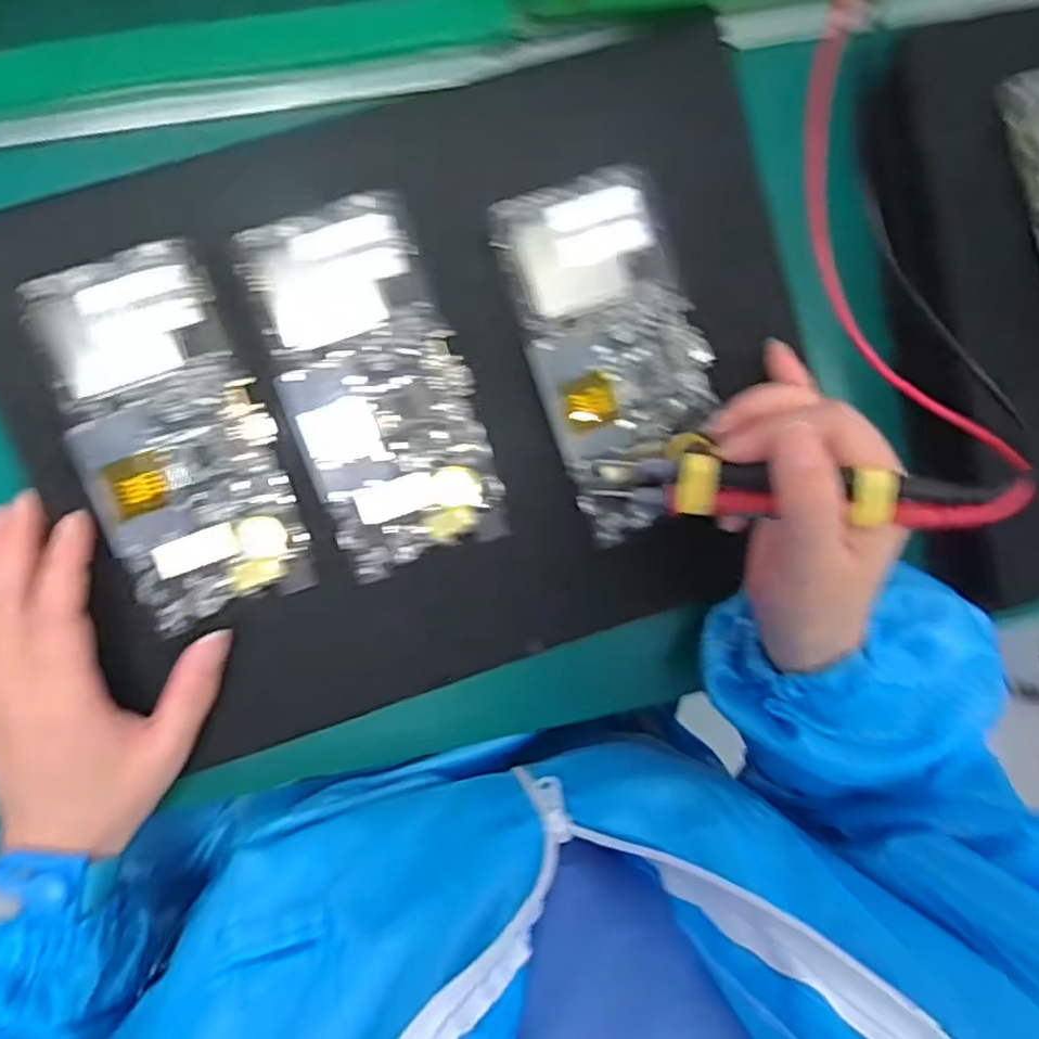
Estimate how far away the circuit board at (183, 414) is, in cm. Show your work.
Endpoints: (87, 262), (215, 615)
True size ≈ 15.9 cm
Apparent size = sqrt((215 - 87)^2 + (615 - 262)^2) = 375 px
Focal length ≈ 730 px
Depth = focal length * true size / apparent size = 730 * 15.9 / 375 = 31.0 cm
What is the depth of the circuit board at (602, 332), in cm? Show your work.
Endpoints: (548, 187), (662, 516)
True size ≈ 15.6 cm
Apparent size = sqrt((662 - 548)^2 + (516 - 187)^2) = 348 px
Depth = focal length * true size / apparent size = 730 * 15.6 / 348 = 32.7 cm
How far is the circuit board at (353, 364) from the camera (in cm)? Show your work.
Endpoints: (314, 208), (431, 550)
True size ≈ 15.6 cm
Apparent size = sqrt((431 - 314)^2 + (550 - 208)^2) = 361 px
Depth = focal length * true size / apparent size = 730 * 15.6 / 361 = 31.5 cm
